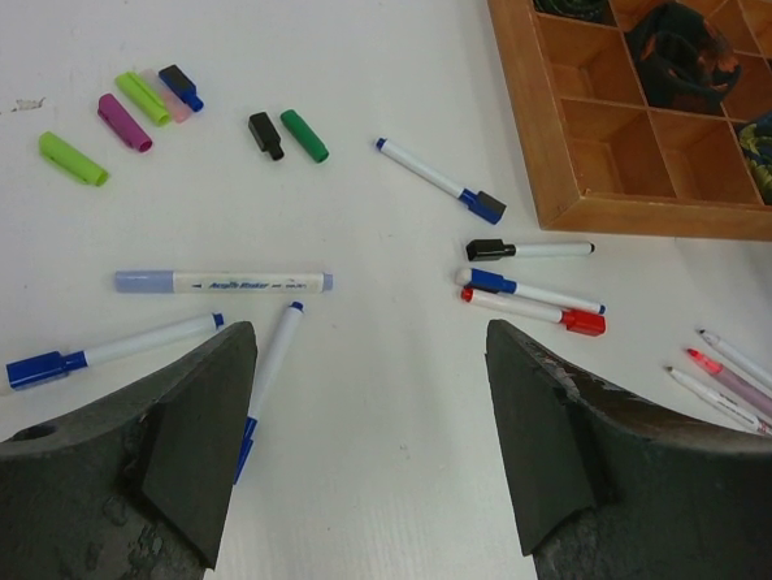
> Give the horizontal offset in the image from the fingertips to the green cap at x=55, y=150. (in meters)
Left by 0.185 meters
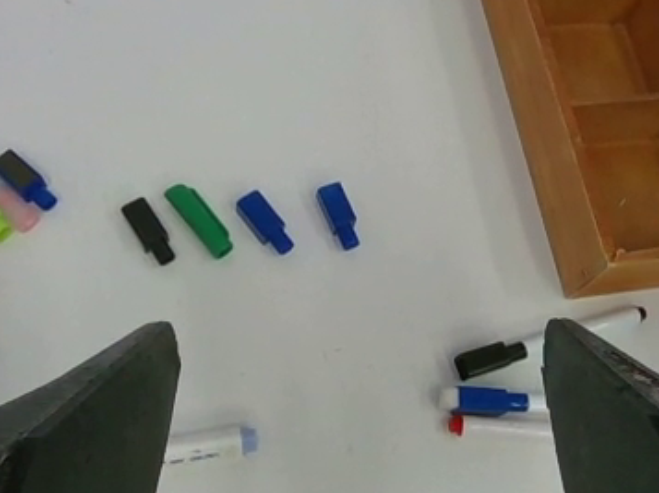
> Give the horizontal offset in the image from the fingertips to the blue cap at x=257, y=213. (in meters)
Left by 0.051 meters
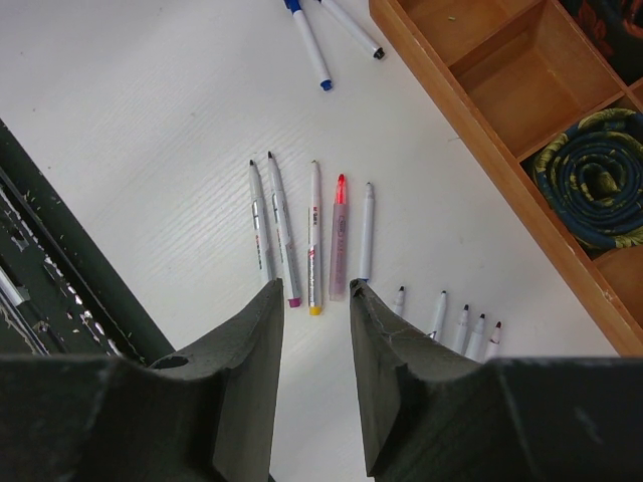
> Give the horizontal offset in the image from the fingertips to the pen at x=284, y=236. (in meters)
Left by 0.028 meters
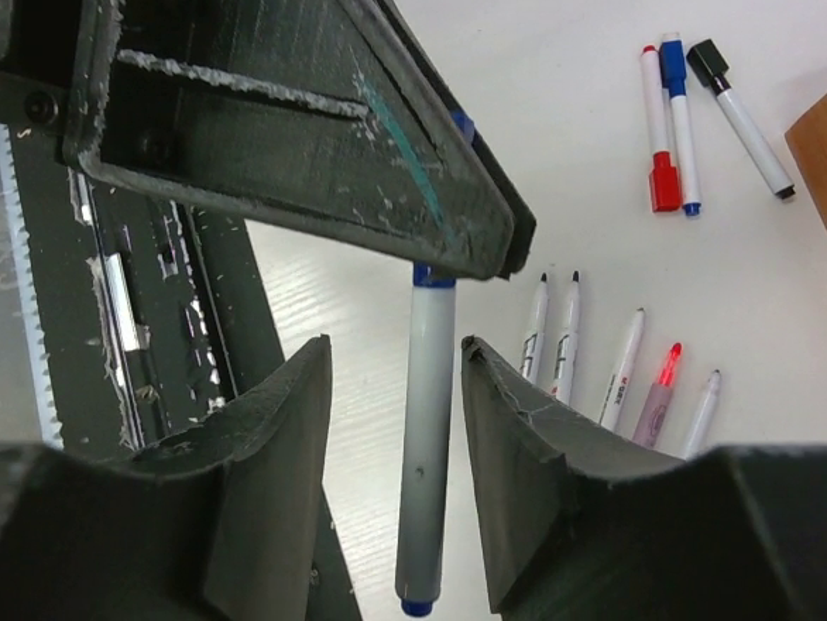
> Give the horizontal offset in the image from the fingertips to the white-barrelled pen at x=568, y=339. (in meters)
Right by 0.093 meters
